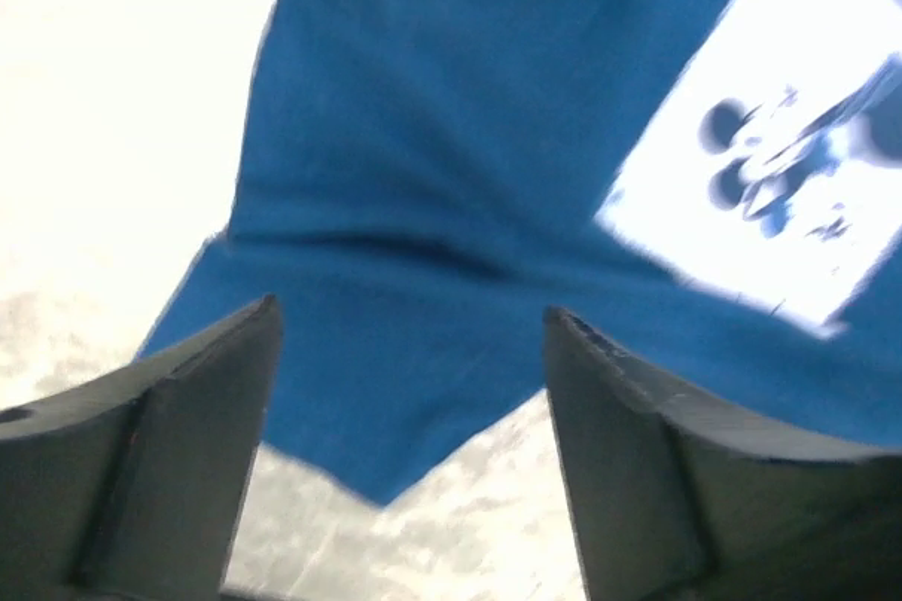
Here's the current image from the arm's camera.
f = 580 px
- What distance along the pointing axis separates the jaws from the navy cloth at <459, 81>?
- Estimated 14.7 centimetres.
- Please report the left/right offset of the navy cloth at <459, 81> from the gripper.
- 1.6 centimetres to the right, more or less.
